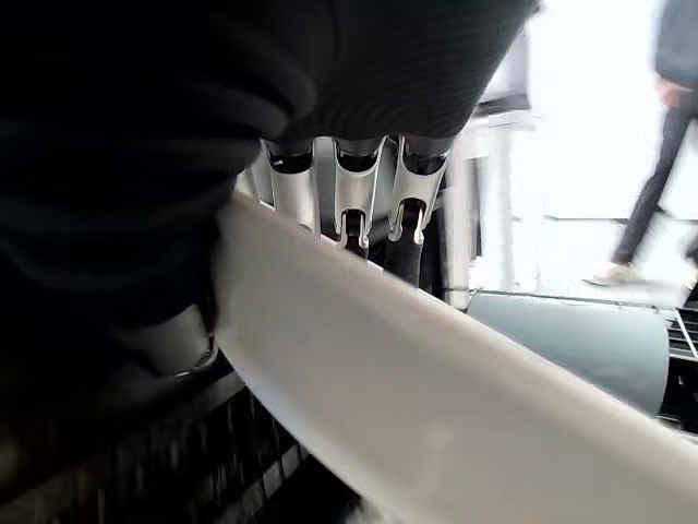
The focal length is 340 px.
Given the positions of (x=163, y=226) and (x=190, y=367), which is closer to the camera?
(x=163, y=226)

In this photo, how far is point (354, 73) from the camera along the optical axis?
0.202 feet

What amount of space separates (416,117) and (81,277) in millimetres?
75

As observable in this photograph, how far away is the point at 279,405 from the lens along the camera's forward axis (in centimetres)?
8.9

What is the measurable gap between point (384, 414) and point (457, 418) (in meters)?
0.015

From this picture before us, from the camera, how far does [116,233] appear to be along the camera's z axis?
6.0 cm

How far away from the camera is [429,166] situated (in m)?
0.117

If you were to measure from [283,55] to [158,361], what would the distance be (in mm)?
79

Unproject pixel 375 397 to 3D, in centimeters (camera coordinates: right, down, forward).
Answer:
(0.9, 2.6, 7.5)

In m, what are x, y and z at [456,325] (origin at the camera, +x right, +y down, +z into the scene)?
(0.026, 0.009, 0.071)

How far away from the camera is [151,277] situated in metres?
0.071

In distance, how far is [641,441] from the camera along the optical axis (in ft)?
0.198

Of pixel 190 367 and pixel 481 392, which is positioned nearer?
pixel 481 392

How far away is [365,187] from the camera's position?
0.135 metres

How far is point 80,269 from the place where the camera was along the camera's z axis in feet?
0.210
